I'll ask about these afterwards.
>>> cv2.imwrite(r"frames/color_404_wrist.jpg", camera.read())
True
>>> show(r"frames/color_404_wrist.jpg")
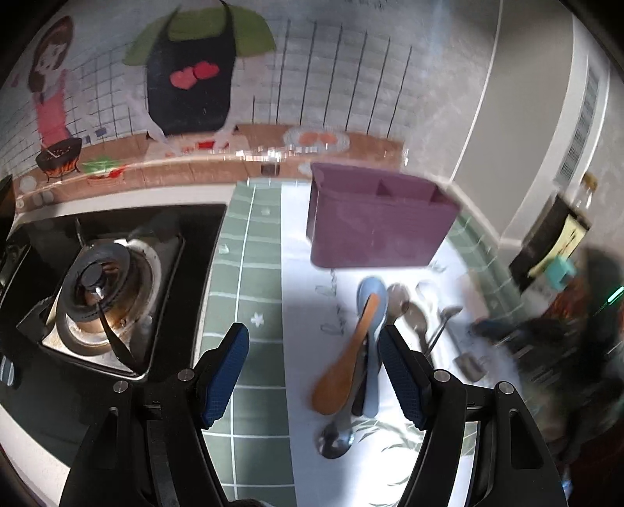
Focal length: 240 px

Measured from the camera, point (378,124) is 36.8 cm away.
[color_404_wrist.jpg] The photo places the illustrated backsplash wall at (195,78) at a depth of 26.7 cm.
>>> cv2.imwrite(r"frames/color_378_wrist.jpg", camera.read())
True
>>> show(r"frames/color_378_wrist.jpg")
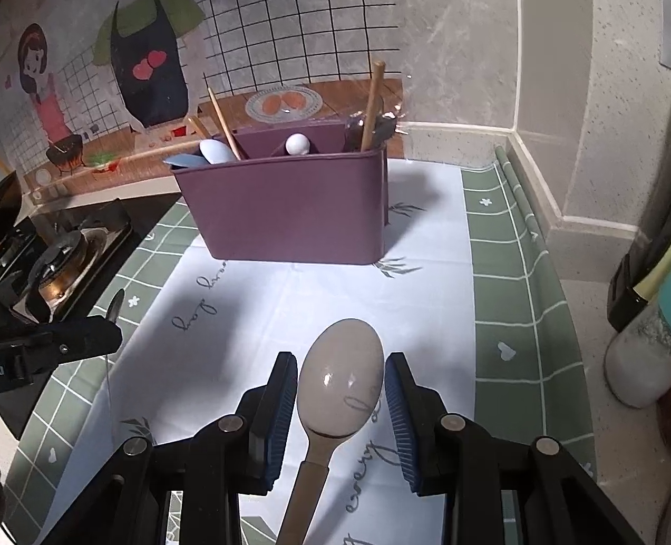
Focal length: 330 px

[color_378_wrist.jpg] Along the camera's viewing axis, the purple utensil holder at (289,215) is 26.2 cm out.
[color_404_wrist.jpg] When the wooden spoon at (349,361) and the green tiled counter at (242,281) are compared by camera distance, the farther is the green tiled counter.
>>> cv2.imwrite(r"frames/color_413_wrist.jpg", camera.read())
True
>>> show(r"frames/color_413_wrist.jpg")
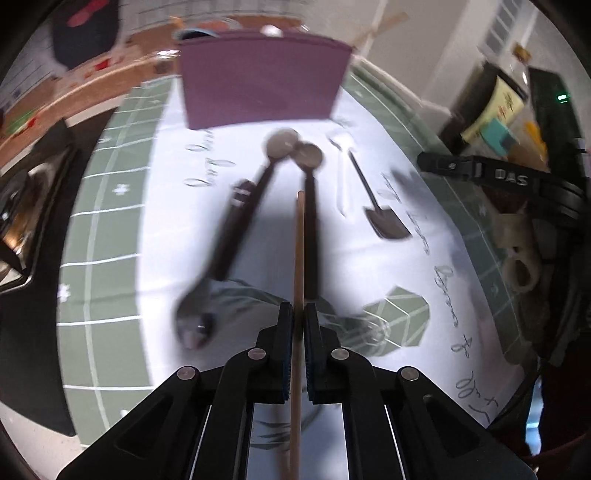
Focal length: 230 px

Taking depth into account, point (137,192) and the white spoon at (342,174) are 19.2 cm apart.
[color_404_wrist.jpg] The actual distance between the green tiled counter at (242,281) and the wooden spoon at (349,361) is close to 14.6 cm.
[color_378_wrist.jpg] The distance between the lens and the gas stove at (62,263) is 32.0 cm.
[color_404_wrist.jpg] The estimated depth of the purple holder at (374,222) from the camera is 25.2 cm.
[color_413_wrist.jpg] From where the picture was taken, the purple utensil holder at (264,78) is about 17.8 cm away.
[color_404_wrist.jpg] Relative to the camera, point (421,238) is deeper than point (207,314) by 5.6 cm.
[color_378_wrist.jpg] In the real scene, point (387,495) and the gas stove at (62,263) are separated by 45.2 cm, point to point.
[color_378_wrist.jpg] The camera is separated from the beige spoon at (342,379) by 12.1 cm.
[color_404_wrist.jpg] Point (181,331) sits 21.0 cm from the camera.
